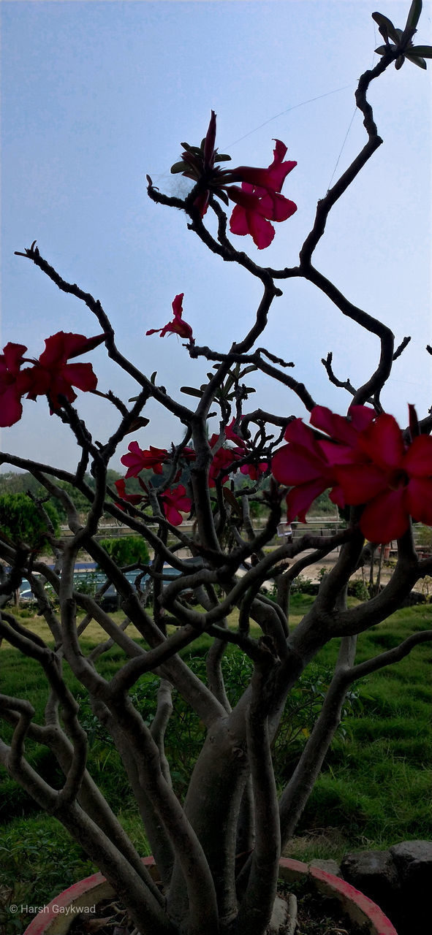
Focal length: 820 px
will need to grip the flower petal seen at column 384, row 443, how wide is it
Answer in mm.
28 mm
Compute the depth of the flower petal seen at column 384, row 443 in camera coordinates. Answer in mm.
418 mm
